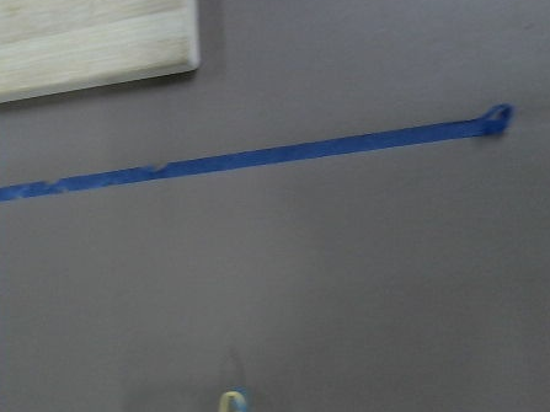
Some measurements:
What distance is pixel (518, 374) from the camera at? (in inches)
12.6 inches
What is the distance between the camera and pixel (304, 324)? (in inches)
13.7 inches
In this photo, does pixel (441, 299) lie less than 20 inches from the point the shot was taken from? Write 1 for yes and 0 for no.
1
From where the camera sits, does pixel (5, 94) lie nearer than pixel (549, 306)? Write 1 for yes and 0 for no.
0
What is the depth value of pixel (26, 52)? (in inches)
15.1 inches
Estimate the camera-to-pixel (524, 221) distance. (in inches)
12.8 inches
